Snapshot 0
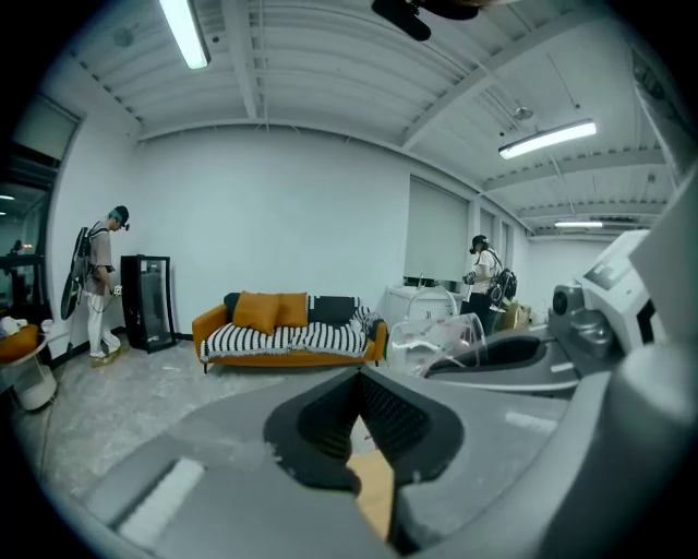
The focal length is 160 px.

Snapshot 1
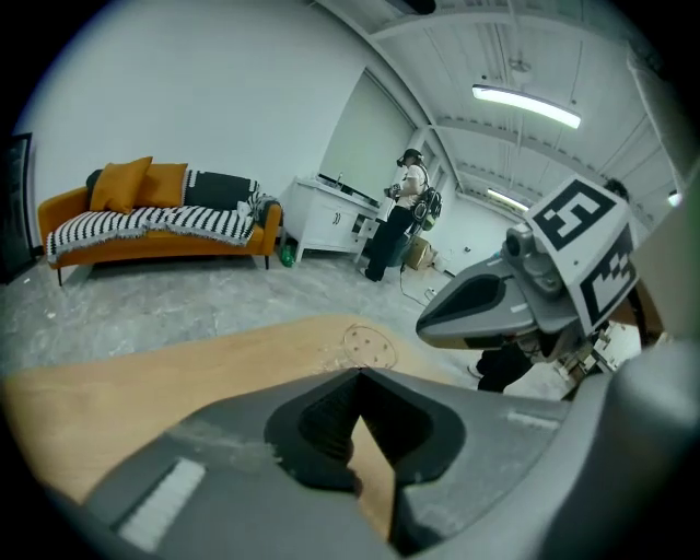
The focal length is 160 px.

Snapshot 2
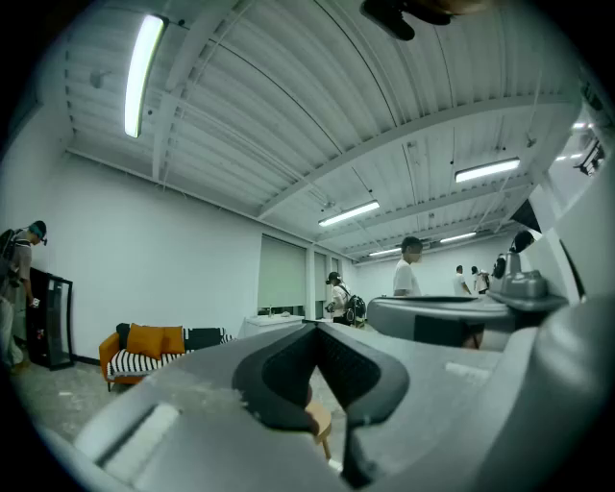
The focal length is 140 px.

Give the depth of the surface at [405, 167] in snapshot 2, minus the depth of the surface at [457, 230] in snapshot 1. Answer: -8.6 ft
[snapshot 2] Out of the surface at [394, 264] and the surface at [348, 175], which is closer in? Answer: The surface at [348, 175]
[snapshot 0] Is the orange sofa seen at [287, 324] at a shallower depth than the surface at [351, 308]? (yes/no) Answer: Yes
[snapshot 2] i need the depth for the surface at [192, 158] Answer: 4.7 ft
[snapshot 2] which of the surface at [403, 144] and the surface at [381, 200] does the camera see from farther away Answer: The surface at [381, 200]
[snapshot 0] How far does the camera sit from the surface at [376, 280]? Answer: 6.8 ft
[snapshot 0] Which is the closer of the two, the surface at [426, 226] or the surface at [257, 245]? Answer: The surface at [257, 245]
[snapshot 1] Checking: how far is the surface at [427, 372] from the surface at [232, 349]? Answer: 1.4 ft
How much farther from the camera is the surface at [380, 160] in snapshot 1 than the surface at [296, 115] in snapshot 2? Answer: 3.5 ft
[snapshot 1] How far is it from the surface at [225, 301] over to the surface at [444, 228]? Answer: 17.9 ft
